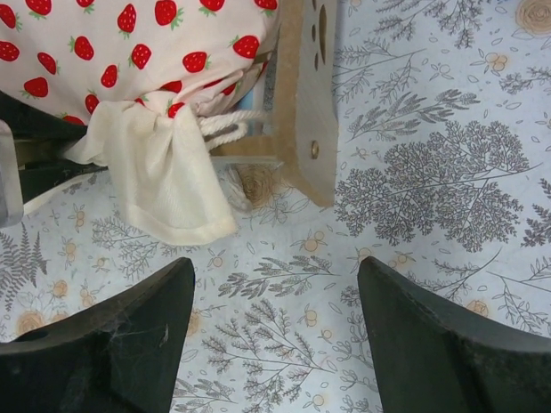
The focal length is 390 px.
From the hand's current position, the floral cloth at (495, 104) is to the right.
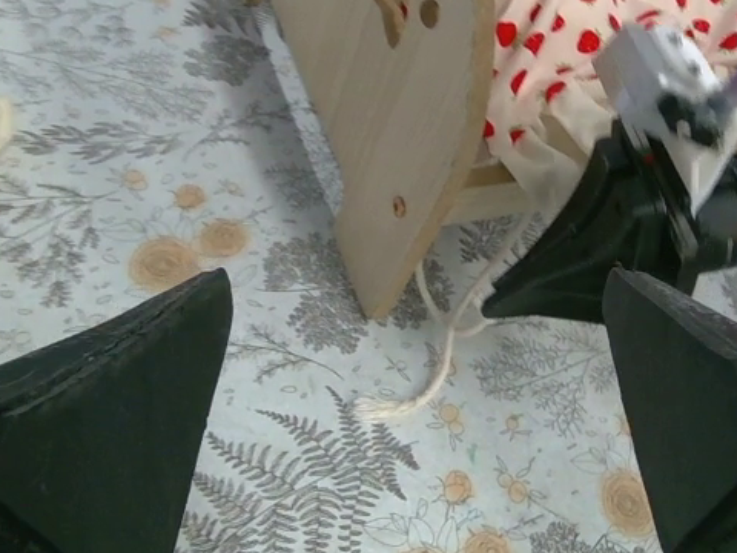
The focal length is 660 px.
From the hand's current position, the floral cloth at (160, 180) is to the left.
